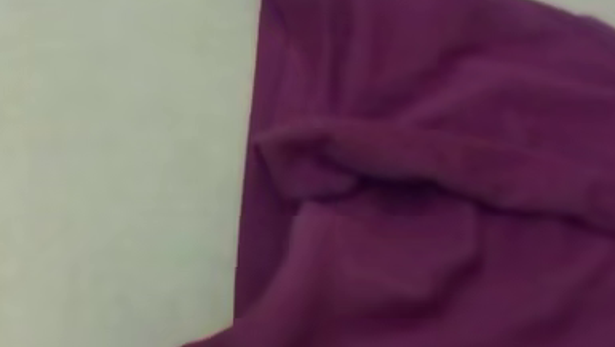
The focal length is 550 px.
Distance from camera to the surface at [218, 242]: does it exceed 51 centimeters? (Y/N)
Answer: N
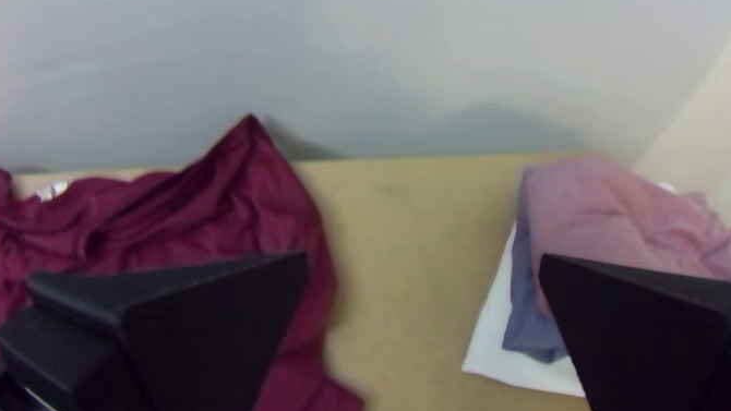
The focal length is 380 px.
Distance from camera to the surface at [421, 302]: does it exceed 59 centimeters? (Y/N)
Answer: N
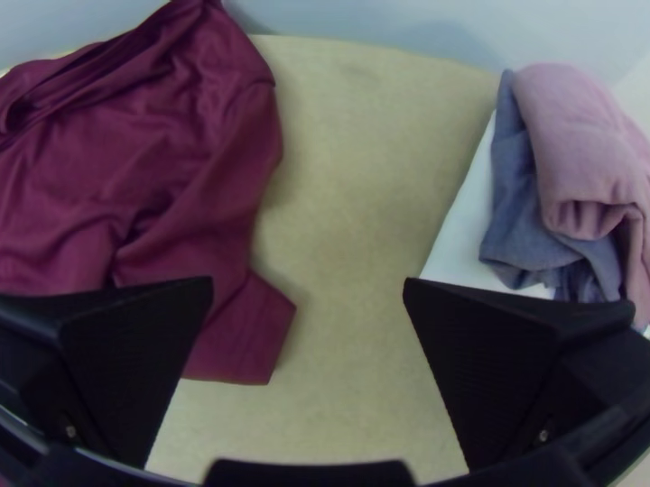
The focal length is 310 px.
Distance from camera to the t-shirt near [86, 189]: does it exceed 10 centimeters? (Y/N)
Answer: Y
